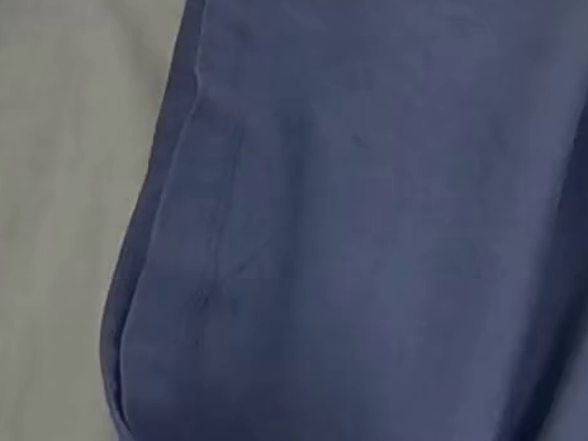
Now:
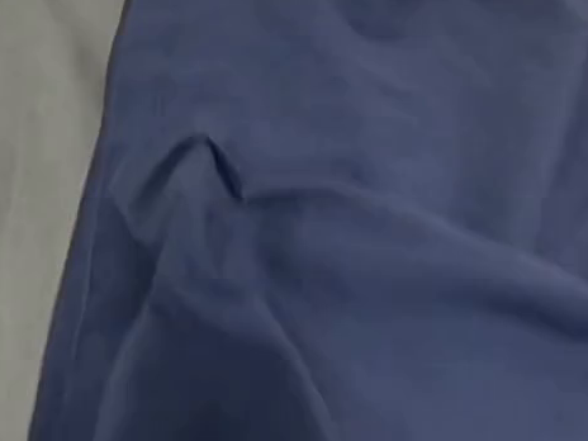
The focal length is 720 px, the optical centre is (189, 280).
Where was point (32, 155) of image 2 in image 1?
[78, 144]
